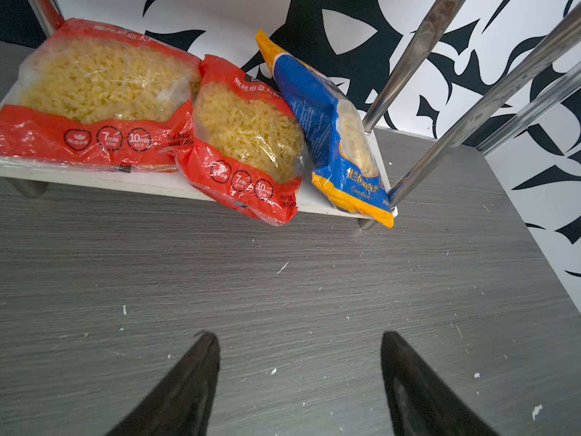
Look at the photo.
[request] Not the pixel distance, the real one: how far is the spot at pixel (103, 271) from the spot at pixel (159, 162) (inches)? Round it. Answer in JSON.
[reply] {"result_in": 5}
[request] need distance the blue-orange bag near (333, 128) to the spot at pixel (216, 257)
Measure in inches. Round it. Answer in JSON.
[reply] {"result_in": 8}
[request] Tell me the distance between the camera and the spot at pixel (216, 257). Measure in inches. Round it. Answer in JSON.
[reply] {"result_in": 13}
[request] how far away is the spot at pixel (418, 336) from the spot at pixel (187, 407)
Measure in inches. Round it. Answer in JSON.
[reply] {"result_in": 15}
[request] how far away is the spot at pixel (374, 282) from the spot at pixel (421, 279)
Measure in inches. Round it. Answer in JSON.
[reply] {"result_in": 4}
[request] How much distance separates the camera from the blue-orange bag near (333, 128) (inches)? Round it. Answer in JSON.
[reply] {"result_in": 11}
[request] Depth reading at the spot at pixel (103, 271) (inches)? Round it. Answer in JSON.
[reply] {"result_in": 11}
[request] The spot at pixel (187, 407) closer than 2 inches to the lens? Answer in JSON.
[reply] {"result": false}
